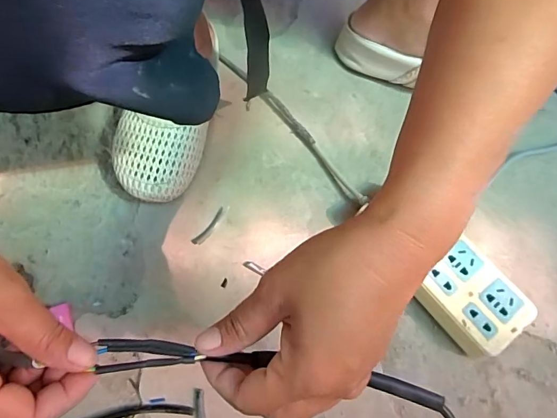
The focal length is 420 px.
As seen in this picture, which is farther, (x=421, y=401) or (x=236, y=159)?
(x=236, y=159)

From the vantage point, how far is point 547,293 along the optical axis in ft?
1.56

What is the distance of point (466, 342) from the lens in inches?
16.72

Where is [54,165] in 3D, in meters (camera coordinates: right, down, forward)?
(-0.279, -0.054, 0.494)

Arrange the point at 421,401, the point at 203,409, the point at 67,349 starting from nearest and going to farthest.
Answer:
the point at 67,349 < the point at 421,401 < the point at 203,409

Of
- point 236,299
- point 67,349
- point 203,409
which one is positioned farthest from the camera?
point 236,299

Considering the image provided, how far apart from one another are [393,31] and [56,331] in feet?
1.60

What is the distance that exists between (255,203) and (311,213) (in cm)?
6.6

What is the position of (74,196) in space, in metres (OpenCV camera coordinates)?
(-0.245, -0.015, 0.477)

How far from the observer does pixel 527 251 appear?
50.1 centimetres

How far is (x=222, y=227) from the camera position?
0.47 metres

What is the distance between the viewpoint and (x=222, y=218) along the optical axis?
1.545ft

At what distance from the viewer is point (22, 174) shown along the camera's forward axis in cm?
48.8

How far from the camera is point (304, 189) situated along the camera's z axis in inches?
19.69

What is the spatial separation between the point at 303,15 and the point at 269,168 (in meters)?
0.26

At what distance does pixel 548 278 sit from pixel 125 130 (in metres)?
0.50

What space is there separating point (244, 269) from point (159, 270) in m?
0.09

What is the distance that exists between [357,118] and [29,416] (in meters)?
0.47

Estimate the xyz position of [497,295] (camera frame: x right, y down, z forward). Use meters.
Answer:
(0.215, 0.085, 0.435)

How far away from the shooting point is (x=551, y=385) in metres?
0.44

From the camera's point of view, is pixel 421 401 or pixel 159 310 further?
pixel 159 310

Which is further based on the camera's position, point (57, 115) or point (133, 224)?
point (57, 115)

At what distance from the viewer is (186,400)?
0.40 metres
